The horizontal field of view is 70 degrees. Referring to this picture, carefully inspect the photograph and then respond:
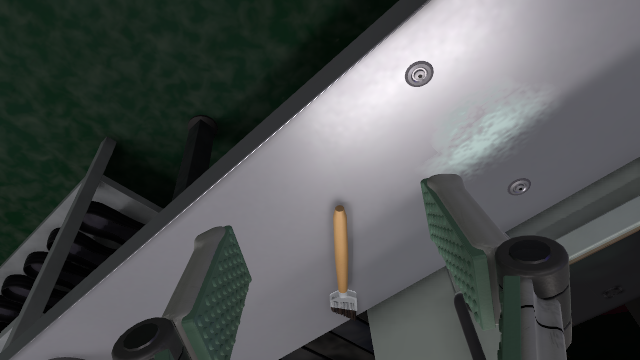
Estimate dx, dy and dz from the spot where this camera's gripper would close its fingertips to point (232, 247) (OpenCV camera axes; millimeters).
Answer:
(-35, 1, 1)

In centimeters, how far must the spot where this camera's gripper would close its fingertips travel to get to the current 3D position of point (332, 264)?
31.9

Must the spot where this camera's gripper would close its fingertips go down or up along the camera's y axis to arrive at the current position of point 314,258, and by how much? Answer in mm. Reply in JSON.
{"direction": "down", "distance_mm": 57}

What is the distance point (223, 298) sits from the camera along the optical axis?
0.141m

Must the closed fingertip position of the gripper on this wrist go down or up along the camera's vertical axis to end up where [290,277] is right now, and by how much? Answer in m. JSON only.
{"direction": "down", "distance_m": 0.080}

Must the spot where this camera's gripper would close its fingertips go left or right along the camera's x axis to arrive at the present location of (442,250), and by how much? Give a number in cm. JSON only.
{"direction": "right", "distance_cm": 3.5}

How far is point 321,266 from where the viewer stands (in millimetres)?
470

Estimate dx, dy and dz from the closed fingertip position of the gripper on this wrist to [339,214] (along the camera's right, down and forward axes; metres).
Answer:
(0.013, 0.008, 0.246)

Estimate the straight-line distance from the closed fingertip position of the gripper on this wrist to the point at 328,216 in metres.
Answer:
0.266

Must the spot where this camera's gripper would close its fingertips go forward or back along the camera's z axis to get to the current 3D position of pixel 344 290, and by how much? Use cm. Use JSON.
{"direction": "forward", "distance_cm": 32.5}

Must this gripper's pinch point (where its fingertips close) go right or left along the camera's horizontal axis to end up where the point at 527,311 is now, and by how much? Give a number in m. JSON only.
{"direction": "right", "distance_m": 0.037}

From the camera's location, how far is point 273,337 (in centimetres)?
55.2

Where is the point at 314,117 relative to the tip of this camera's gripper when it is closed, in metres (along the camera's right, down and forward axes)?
(-0.009, -0.070, 0.193)

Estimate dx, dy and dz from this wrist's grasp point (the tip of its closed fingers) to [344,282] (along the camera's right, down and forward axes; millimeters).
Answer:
(21, 83, 315)

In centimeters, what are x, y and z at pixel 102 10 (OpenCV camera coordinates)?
(-48.6, -37.9, 102.5)

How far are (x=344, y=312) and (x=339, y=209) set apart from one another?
0.545ft

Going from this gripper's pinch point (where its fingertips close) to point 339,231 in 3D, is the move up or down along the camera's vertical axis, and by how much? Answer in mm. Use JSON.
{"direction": "down", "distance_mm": 25}

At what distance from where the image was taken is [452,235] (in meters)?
0.126
